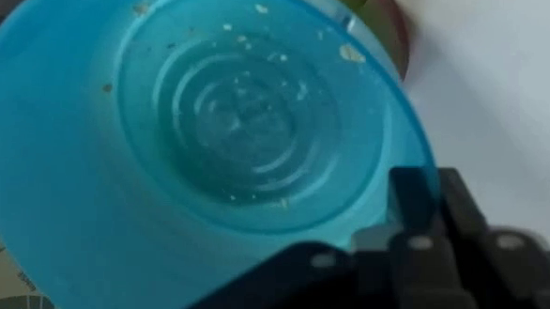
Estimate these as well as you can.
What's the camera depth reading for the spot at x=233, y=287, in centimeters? 11.3 cm
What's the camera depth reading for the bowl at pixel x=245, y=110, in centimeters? 19.7 cm
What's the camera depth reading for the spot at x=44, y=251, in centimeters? 19.1 cm
